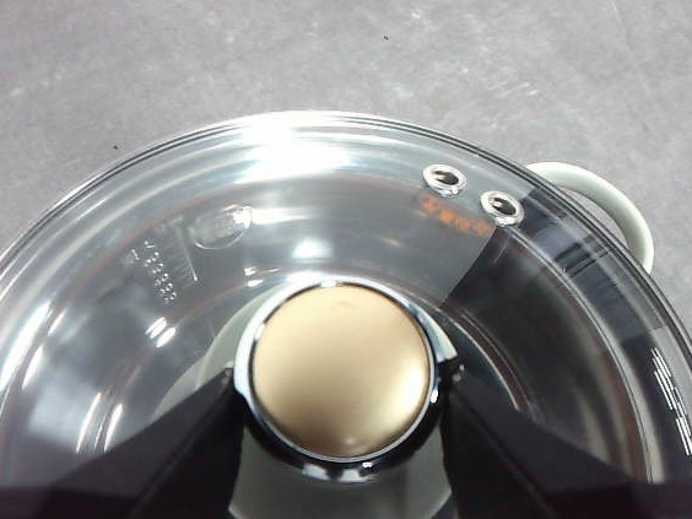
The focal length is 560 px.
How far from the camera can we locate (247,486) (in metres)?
0.12

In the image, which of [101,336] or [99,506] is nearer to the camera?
[99,506]

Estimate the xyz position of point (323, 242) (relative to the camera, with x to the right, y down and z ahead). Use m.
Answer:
(-0.008, -0.006, 0.201)

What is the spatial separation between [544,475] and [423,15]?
1.488 feet

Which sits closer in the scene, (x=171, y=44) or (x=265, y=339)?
(x=265, y=339)

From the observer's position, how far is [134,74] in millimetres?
413

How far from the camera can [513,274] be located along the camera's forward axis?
201mm

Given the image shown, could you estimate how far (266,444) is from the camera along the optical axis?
0.10 m

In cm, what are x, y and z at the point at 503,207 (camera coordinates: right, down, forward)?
(5.6, -1.8, 20.0)

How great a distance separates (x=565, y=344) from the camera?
0.642 feet

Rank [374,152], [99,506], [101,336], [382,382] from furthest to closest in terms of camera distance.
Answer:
[374,152], [101,336], [382,382], [99,506]

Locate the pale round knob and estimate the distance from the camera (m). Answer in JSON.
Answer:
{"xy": [341, 368], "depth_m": 0.108}

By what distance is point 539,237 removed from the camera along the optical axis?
199 millimetres

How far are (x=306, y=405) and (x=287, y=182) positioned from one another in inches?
4.27

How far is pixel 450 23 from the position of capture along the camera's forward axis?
0.47 metres

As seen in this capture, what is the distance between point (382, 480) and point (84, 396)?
0.371ft

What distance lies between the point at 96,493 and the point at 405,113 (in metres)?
0.38

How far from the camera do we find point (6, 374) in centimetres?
16.5
